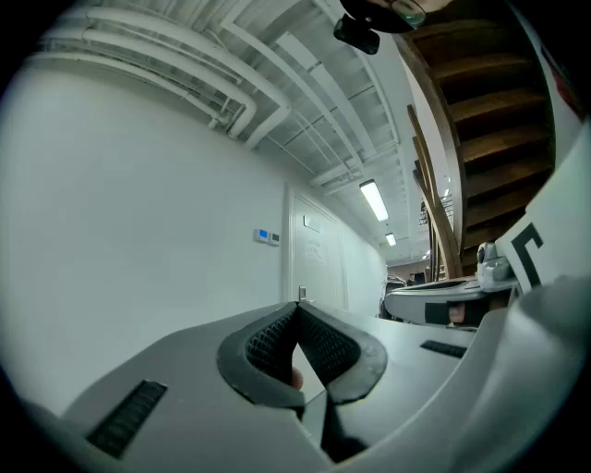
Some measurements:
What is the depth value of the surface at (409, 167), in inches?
62.2
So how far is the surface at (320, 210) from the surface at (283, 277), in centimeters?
115.2
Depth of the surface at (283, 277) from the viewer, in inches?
41.9
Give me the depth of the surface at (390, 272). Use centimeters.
445.8
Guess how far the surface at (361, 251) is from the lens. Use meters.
2.940
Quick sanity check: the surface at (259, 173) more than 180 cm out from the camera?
No.
